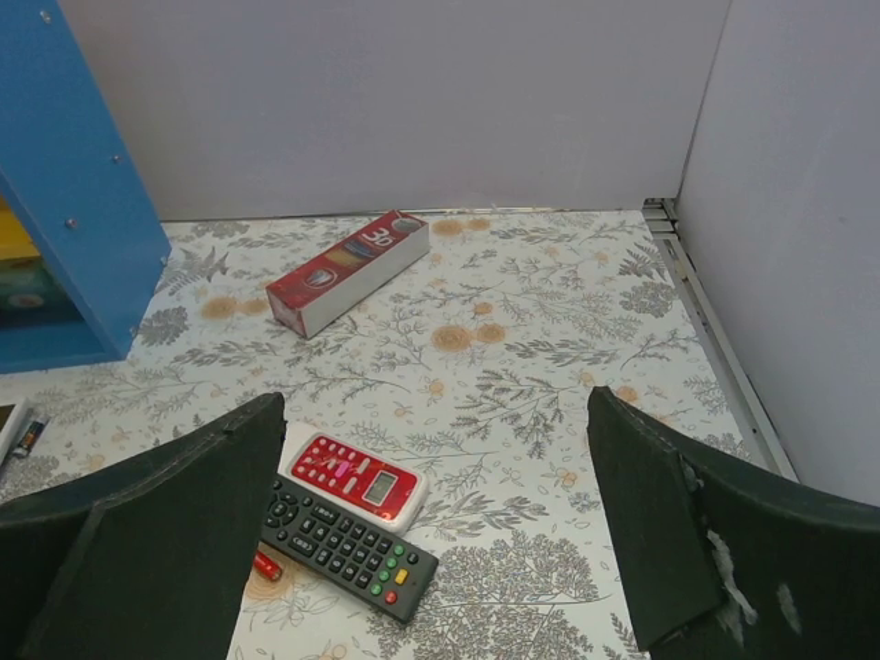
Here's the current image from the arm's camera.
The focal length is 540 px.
Operator: right of the claw: the black remote @ (367,560)? Reply YES or NO.
Robot: NO
Operator: For alignment with the slim white rectangular remote control @ (362,481), would you move the gripper left or right?
Robot: left
Operator: How far ahead of the fingertips is the black remote @ (367,560), measured along the gripper's pointing direction? Give it in centimetres. Roughly is fine. Leave out the unit.
Robot: 4
Operator: Measured only along the gripper's pointing direction, how far away from the fingertips is the slim white rectangular remote control @ (362,481)? Give it in centimetres. Roughly is fine. Leave out the unit.
Robot: 10
